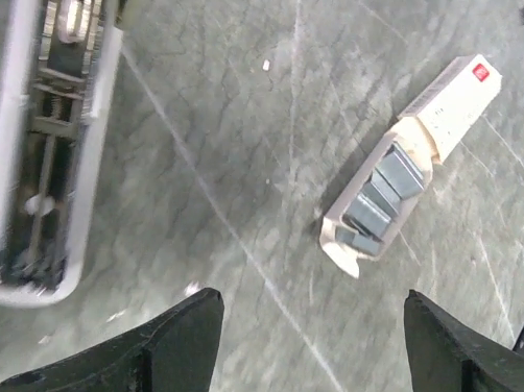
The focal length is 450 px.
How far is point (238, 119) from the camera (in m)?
0.185
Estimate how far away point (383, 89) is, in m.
0.223
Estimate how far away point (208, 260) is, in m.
0.187
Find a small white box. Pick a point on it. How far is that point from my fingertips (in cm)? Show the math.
Where the fingertips would meet: at (311, 297), depth ≈ 14.9 cm
Small white box: at (452, 101), depth ≈ 22.2 cm
Ahead = object depth − fingertip depth = 22.2 − 14.9 = 7.3 cm
Right of the fingertips ≈ 6.7 cm
Down from the fingertips ≈ -8.8 cm
Distance = √(ahead² + right² + down²) = √(7.3² + 6.7² + (-8.8)²) = 13.3 cm
